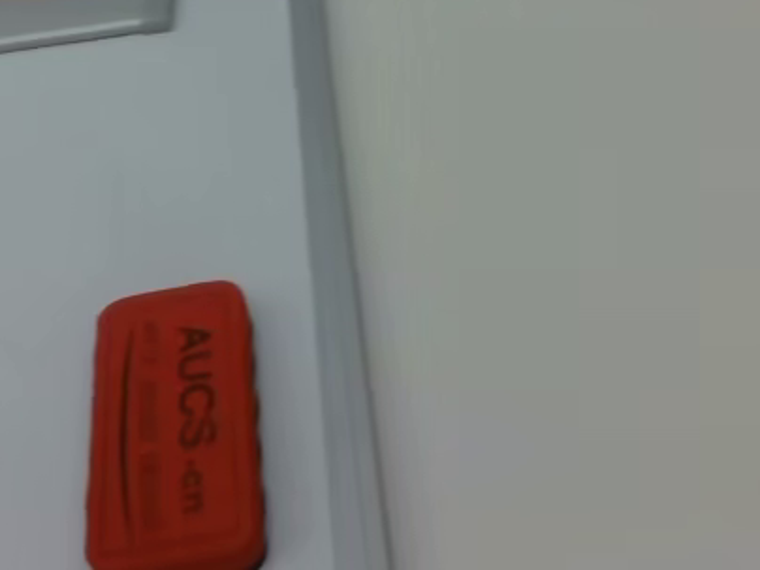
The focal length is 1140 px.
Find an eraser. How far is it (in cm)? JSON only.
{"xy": [174, 475], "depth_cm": 37.6}
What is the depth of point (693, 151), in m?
0.494
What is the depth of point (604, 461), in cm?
39.8
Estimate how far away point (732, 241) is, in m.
0.459
